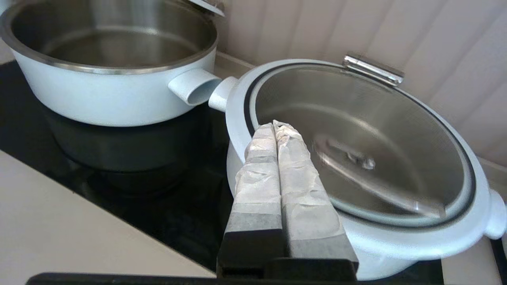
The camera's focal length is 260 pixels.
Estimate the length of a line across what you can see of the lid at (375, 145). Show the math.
Physical span ≈ 28.8 cm
Endpoints: (283, 65), (456, 216)
Span in the image = sqrt((456 - 283)^2 + (216 - 65)^2) = 230 px
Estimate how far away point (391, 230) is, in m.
0.224
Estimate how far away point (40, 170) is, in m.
0.347
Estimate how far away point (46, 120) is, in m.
0.409
